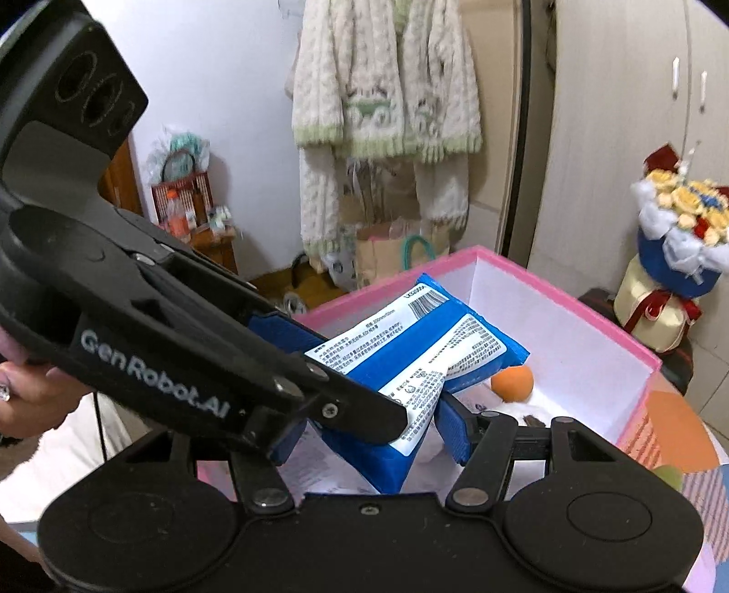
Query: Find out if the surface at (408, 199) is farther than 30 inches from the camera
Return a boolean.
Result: True
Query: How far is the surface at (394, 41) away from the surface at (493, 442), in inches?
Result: Approximately 37.7 inches.
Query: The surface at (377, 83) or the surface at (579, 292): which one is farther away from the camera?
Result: The surface at (579, 292).
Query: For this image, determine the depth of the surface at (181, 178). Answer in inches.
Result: Approximately 40.9 inches.
